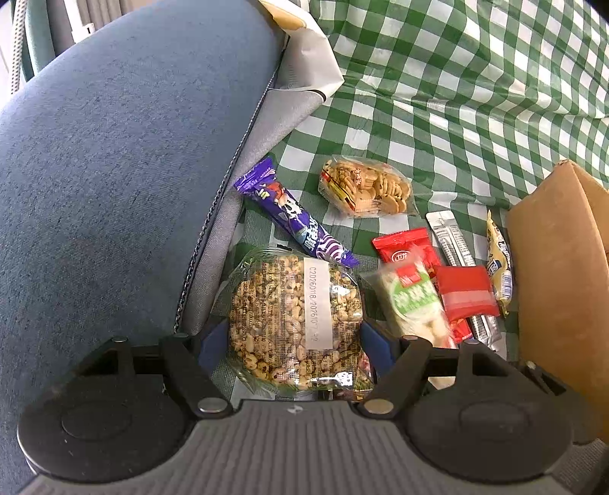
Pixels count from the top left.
Can you measure the green checked cloth at 457,95 to the blue cushion at 114,171? (Unit: cm) Answer in a sentence. Answer: It comes to 49.5 centimetres.
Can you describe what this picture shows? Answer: A black gripper reaches toward a round, clear pack of nutty-looking food, with other wrapped snacks spread on checked fabric beside a blue padded object and a brown cardboard container.
What's the depth to the purple bar at 293,217? (Unit: cm) Answer in a sentence. Answer: The camera is 22.2 centimetres from the purple bar at 293,217.
Distance of the green checked cloth at 457,95 from the lens? (Unit: cm) Tell me briefly. Answer: Approximately 36.5 centimetres.
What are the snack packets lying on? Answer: A green and white checked cloth
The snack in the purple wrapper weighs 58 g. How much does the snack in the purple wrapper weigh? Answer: 58 g
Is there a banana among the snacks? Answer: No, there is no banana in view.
What's the distance to the blue cushion at 114,171 from the camera position? (Unit: cm) Tell me briefly. Answer: Roughly 10.6 centimetres from the viewpoint.
